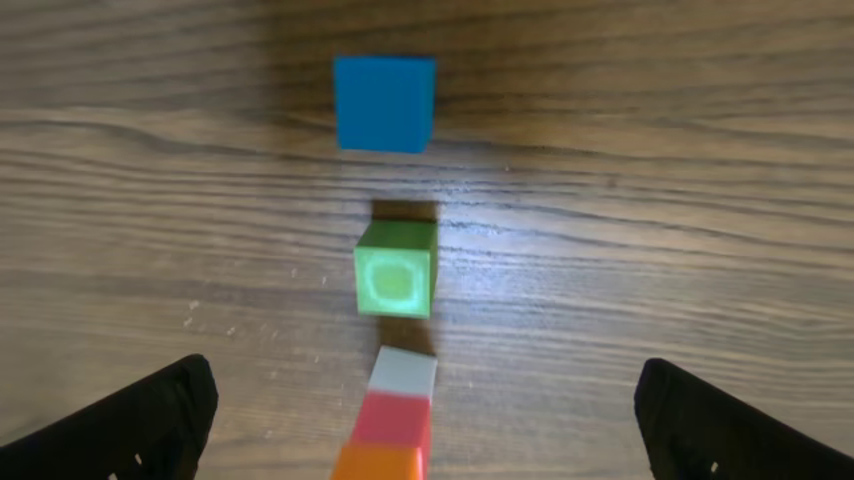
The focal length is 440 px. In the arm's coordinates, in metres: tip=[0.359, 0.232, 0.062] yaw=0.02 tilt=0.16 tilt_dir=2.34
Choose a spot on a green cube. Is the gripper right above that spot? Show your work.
Green cube: pixel (398, 244)
Going straight down, the gripper lands at: (451, 250)
Gap right in the picture: about -0.018 m
Gap up in the picture: about 0.010 m
Picture right, in the arm's axes = (cos(yaw), sin(yaw)) = (cos(0.02), sin(0.02)) = (1.000, 0.020)
Picture up, in the arm's axes = (-sin(yaw), cos(yaw)) = (-0.020, 1.000)
Move = gap right * picture right + gap up * picture up = -0.018 * (1.000, 0.020) + 0.010 * (-0.020, 1.000) = (-0.018, 0.010) m
New position = tip + move = (0.359, 0.232) + (-0.018, 0.010) = (0.341, 0.242) m
Distance to move = sqrt((-0.018)^2 + 0.010^2) = 0.021 m
Lined up (within 0.02 m)? 0.021 >= 0.02, so no
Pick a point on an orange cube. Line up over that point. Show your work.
Orange cube: pixel (366, 455)
Going straight down, the gripper lands at: (451, 250)
Gap right in the picture: about -0.022 m
Gap up in the picture: about -0.053 m
Picture right, in the arm's axes = (cos(yaw), sin(yaw)) = (cos(0.02), sin(0.02)) = (1.000, 0.020)
Picture up, in the arm's axes = (-sin(yaw), cos(yaw)) = (-0.020, 1.000)
Move = gap right * picture right + gap up * picture up = -0.022 * (1.000, 0.020) + (-0.053) * (-0.020, 1.000) = (-0.021, -0.053) m
New position = tip + move = (0.359, 0.232) + (-0.021, -0.053) = (0.338, 0.179) m
Distance to move = sqrt((-0.021)^2 + (-0.053)^2) = 0.057 m
Lined up before moving (within 0.02 m)? 0.057 >= 0.02, so no
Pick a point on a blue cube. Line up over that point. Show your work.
Blue cube: pixel (383, 84)
Going straight down, the gripper lands at: (451, 250)
Gap right in the picture: about -0.021 m
Gap up in the picture: about 0.061 m
Picture right, in the arm's axes = (cos(yaw), sin(yaw)) = (cos(0.02), sin(0.02)) = (1.000, 0.020)
Picture up, in the arm's axes = (-sin(yaw), cos(yaw)) = (-0.020, 1.000)
Move = gap right * picture right + gap up * picture up = -0.021 * (1.000, 0.020) + 0.061 * (-0.020, 1.000) = (-0.022, 0.061) m
New position = tip + move = (0.359, 0.232) + (-0.022, 0.061) = (0.337, 0.293) m
Distance to move = sqrt((-0.022)^2 + 0.061^2) = 0.065 m
Lined up before moving (within 0.02 m)? 0.065 >= 0.02, so no
